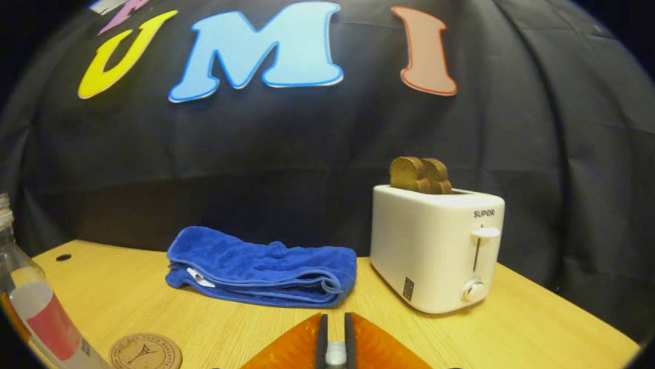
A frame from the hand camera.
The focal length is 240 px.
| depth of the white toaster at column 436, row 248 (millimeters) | 231 |
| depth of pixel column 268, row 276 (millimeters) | 308 |
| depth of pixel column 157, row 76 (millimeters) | 380 |
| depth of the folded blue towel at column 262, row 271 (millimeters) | 329 |
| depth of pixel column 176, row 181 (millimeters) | 405 |
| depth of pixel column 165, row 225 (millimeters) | 412 |
